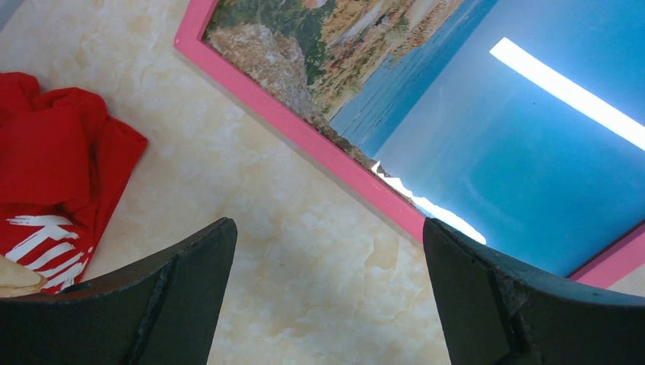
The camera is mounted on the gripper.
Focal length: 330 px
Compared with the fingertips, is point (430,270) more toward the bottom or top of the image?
Point (430,270) is nearer the bottom of the image than the fingertips.
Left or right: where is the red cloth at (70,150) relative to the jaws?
Pretty sure it's left.
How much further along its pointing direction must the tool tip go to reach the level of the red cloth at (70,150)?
The red cloth at (70,150) is 0.118 metres ahead.
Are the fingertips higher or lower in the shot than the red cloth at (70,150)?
The fingertips are lower in the shot.
